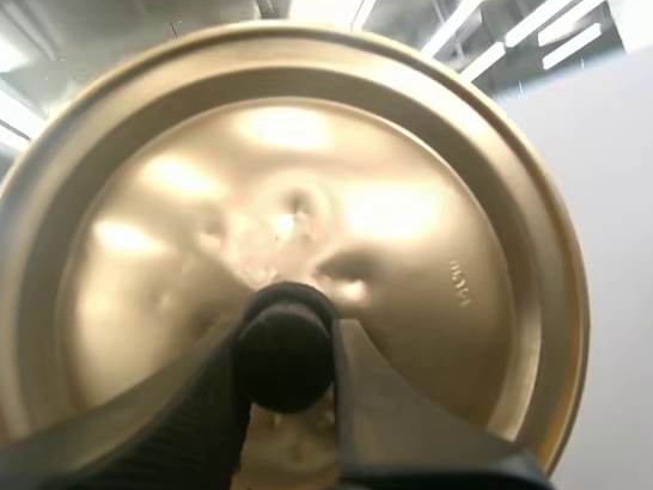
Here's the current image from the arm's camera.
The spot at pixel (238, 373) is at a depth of 12 cm.
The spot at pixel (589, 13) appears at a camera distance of 378 cm.
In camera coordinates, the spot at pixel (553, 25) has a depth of 379 cm.
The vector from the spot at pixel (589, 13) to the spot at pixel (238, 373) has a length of 474 cm.
